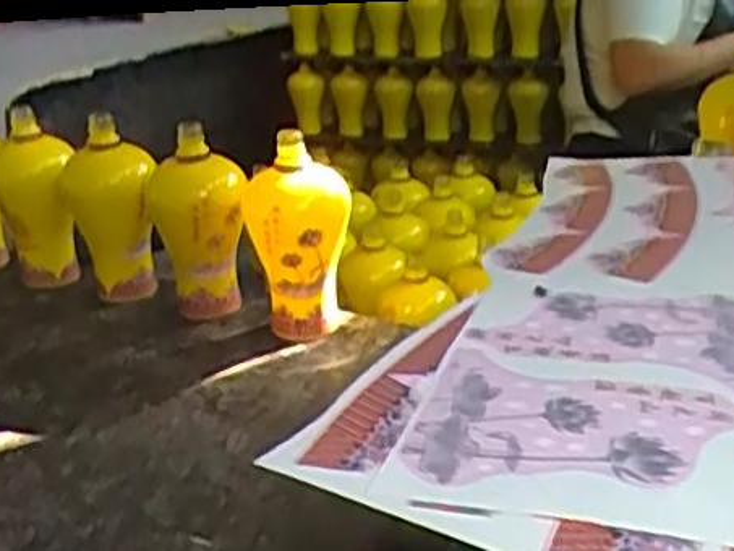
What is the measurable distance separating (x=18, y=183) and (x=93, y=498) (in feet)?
1.302

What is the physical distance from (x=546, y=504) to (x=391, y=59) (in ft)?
5.389

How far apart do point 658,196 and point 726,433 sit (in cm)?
24.3

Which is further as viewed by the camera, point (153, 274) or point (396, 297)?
point (396, 297)

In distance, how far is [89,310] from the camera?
1.048 metres

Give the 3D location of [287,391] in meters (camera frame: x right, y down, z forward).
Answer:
(-0.075, 0.109, 0.914)

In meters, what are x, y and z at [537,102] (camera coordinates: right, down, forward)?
(0.284, -0.288, 1.637)

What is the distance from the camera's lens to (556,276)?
442mm

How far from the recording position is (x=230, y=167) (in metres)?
0.925

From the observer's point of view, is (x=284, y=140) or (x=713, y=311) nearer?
(x=713, y=311)

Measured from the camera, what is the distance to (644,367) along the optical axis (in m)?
0.372

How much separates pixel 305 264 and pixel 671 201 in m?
0.444

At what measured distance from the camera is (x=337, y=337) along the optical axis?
100.9 centimetres

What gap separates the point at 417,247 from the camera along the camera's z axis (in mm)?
1302

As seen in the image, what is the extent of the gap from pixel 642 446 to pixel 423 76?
148.8 centimetres

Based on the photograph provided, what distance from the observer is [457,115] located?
195.1 centimetres

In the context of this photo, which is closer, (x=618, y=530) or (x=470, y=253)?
(x=618, y=530)

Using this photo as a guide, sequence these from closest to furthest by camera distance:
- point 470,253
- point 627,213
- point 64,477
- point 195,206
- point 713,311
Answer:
1. point 713,311
2. point 627,213
3. point 64,477
4. point 195,206
5. point 470,253

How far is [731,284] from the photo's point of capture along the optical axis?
439 mm

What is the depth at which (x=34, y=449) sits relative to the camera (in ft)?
2.728

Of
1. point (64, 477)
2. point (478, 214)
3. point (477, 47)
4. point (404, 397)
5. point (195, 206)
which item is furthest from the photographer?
point (477, 47)

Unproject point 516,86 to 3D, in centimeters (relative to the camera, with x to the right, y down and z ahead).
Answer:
(24.7, -31.3, 162.3)

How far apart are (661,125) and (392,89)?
1.907ft
